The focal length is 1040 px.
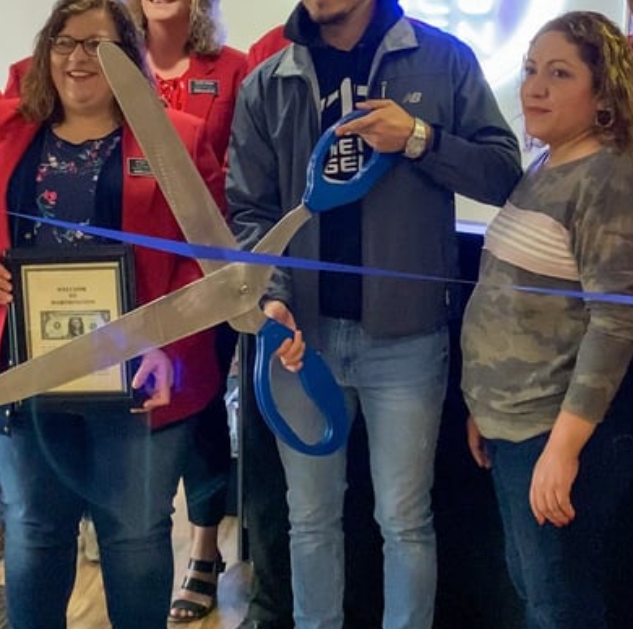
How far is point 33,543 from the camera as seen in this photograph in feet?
6.32

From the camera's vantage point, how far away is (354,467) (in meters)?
2.21

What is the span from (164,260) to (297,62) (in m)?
0.43

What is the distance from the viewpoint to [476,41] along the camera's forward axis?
433cm

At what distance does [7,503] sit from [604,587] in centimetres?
113

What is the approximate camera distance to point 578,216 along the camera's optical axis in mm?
1595

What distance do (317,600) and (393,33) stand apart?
1.07 m

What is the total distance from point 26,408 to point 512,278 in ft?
2.81

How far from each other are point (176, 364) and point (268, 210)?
33cm

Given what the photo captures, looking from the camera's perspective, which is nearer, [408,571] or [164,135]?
[164,135]

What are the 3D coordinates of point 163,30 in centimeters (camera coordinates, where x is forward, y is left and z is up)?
(240, 36, 66)

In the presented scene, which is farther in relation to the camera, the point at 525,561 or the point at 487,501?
the point at 487,501

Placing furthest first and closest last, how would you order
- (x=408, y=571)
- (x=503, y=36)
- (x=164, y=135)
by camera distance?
(x=503, y=36) → (x=408, y=571) → (x=164, y=135)

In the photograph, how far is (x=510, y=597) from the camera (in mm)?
2282

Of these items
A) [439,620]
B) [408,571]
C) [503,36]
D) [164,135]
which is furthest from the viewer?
[503,36]

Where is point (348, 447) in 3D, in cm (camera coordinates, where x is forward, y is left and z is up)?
(219, -7, -28)

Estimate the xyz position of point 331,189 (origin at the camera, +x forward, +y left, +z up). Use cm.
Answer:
(168, -2, 20)

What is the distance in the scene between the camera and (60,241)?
177cm

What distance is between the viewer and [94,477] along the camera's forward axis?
6.14 feet

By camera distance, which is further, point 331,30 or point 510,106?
point 510,106

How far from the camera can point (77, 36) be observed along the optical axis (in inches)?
69.0

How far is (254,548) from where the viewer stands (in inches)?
91.7

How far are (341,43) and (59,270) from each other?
64 centimetres
